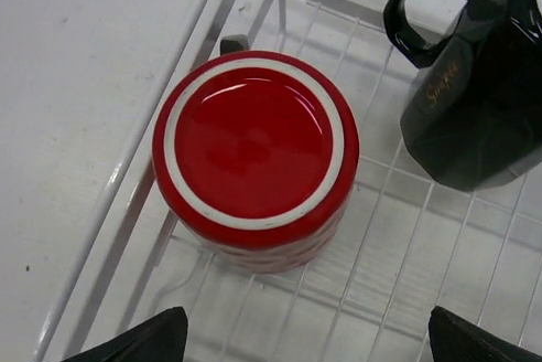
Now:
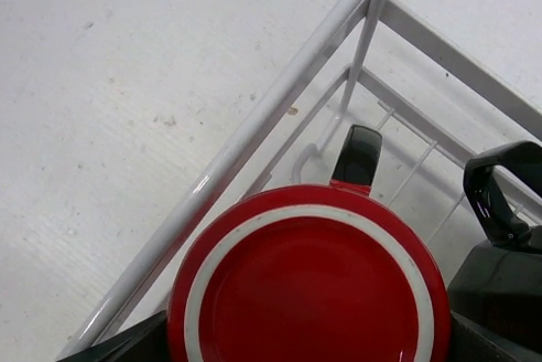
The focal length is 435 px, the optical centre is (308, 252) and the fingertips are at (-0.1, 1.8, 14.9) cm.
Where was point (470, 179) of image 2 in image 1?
[390, 23]
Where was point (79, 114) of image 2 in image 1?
[74, 89]
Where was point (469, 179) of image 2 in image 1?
[389, 24]
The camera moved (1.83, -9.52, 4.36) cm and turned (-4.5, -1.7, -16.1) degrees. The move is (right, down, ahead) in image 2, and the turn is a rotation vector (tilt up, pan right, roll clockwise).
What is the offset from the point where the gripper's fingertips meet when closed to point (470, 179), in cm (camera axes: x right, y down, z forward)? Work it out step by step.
In image 1: (390, 23)
Lens distortion: small
Without the rotation = (390, 23) rotated by (4.5, 1.7, 16.1) degrees = (476, 12)
Disparity in y = 12 - 179 = -167 px
Pixels from centre = 12 - 252 = -240 px
Depth = (focal length * move down - pixels from centre * move ahead) / disparity = (435 * (-9.52) - (-240) * 4.36) / (-167) = (-4141.2 - (-1046.4)) / (-167) = -3094.8 / (-167) = 18.5 cm
Right of the camera = (x - centre x) * depth / focal length = (470 - 308) * 18.5 / 435 = 6.9 cm
Down from the camera = (y - centre y) * depth / focal length = (179 - 252) * 18.5 / 435 = -3.1 cm
Offset = (right, down, depth) - fingertips = (6.9, -3.1, 18.5) - (-0.1, 1.8, 14.9) = (7.0, -4.9, 3.6) cm
Between the fingers? no
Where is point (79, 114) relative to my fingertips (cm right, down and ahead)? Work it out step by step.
In image 1: (74, 89)
Lens distortion: small
Without the rotation = (74, 89) rotated by (4.5, 1.7, 16.1) degrees = (142, -7)
Disparity in y = -7 - 114 = -121 px
Pixels from centre = -7 - 252 = -259 px
Depth = (focal length * move down - pixels from centre * move ahead) / disparity = (435 * (-9.52) - (-259) * 4.36) / (-121) = (-4141.2 - (-1129.24)) / (-121) = -3011.96 / (-121) = 24.9 cm
Right of the camera: about -13.3 cm
Down from the camera: about -8.0 cm
Offset = (right, down, depth) - fingertips = (-13.3, -8.0, 24.9) - (-0.1, 1.8, 14.9) = (-13.2, -9.8, 10.0) cm
Between the fingers? no
